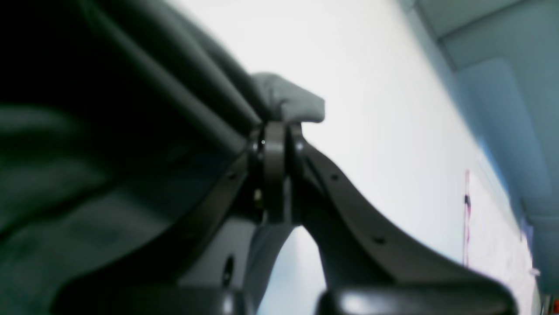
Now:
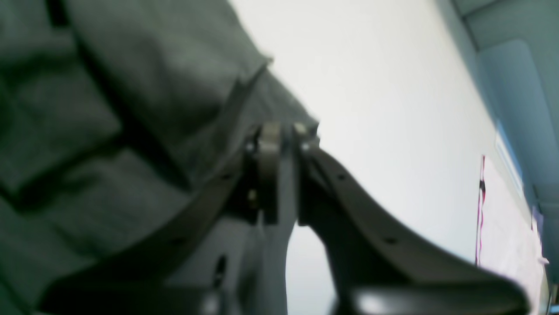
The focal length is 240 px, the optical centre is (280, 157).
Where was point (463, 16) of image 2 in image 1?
[438, 38]
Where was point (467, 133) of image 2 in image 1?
[448, 150]
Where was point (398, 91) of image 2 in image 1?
[375, 112]
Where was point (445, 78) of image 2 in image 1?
[423, 96]
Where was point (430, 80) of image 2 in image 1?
[408, 99]
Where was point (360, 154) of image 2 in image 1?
hidden
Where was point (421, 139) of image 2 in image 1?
[400, 159]
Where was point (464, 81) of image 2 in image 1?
[443, 98]
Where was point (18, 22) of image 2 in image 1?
out of view
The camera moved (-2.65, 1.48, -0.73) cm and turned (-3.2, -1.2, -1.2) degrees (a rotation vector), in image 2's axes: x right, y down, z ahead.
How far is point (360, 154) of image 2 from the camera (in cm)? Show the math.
In image 1: hidden, so can't triangulate
Depth ~ 29.2 cm
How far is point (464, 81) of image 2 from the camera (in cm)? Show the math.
In image 1: (443, 98)
Lens distortion: small
Corrected for the turn = (443, 98) rotated by (3.2, 1.2, 1.2) degrees = (454, 86)
Parallax in x = 454 - 464 = -10 px
Pixels from centre = 454 - 280 = 174 px
Depth = (focal length * move right - pixels from centre * move ahead) / parallax = (240 * (-2.65) - 174 * (-0.73)) / (-10) = (-636 - (-127.02)) / (-10) = -508.98 / (-10) = 50.9 cm
